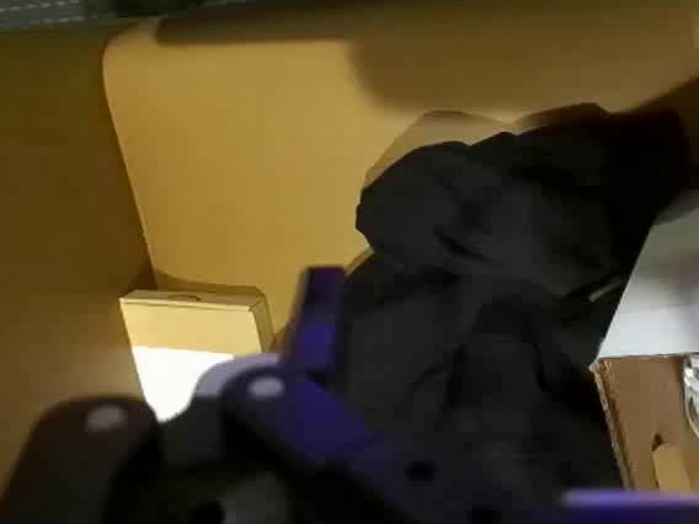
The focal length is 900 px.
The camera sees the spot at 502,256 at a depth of 68.1 centimeters.
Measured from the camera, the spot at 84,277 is 86.7 centimeters away.
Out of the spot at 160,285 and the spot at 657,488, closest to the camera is the spot at 657,488.
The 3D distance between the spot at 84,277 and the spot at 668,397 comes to 53.4 centimeters.
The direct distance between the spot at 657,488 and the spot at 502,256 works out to 20.1 centimeters.
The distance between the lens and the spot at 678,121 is 70.6 centimeters.
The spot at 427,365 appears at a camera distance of 73.0 centimeters.
